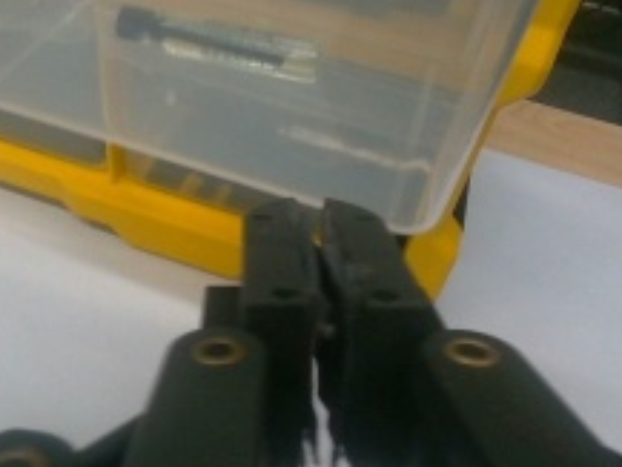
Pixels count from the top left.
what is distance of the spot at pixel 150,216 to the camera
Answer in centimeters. 24.7 centimeters
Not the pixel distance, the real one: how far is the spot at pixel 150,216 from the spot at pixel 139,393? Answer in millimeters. 71 millimeters
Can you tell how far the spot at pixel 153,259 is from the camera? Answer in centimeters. 26.1 centimeters
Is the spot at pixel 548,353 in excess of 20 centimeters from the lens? yes
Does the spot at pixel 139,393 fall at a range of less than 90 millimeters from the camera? no
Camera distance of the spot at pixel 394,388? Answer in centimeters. 8.2 centimeters
